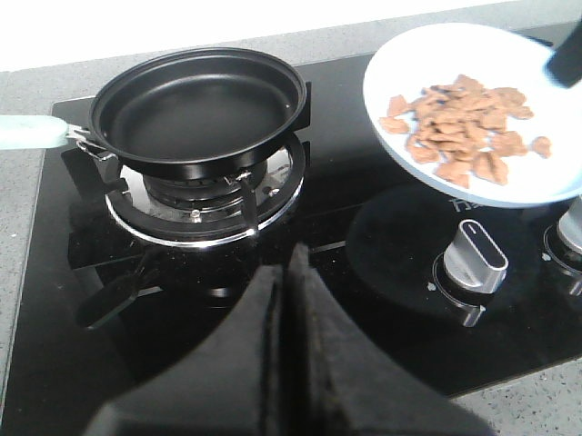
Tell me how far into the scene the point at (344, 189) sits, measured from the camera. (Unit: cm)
About 39.4 cm
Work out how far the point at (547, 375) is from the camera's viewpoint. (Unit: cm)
About 27.7 cm
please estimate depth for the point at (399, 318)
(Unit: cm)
About 30.3 cm
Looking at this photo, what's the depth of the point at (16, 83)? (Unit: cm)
About 54.3 cm
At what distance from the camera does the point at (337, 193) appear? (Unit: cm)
About 39.1 cm
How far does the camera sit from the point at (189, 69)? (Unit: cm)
About 40.4 cm
